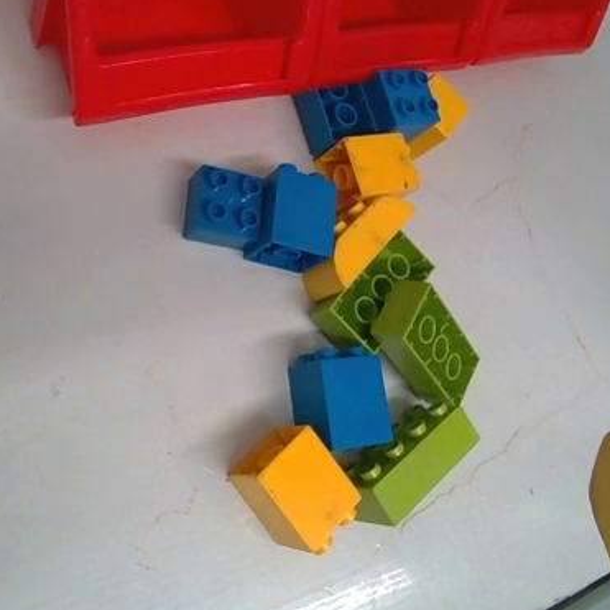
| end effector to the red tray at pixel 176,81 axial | 22 cm |
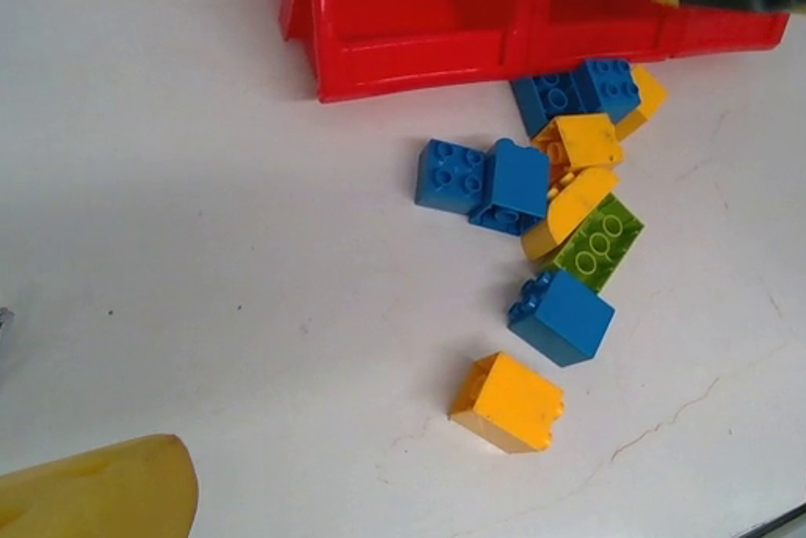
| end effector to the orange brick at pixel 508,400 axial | 15 cm |
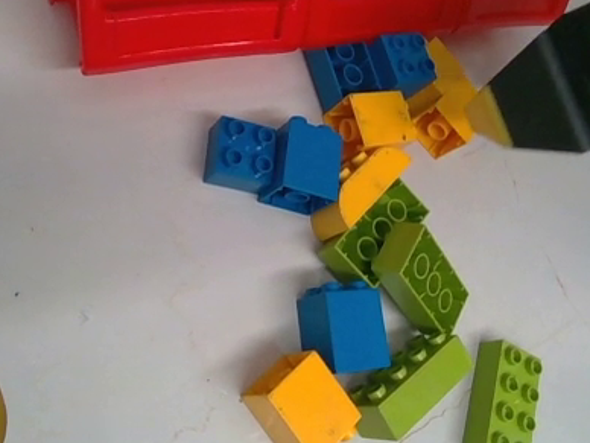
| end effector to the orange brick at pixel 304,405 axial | 12 cm |
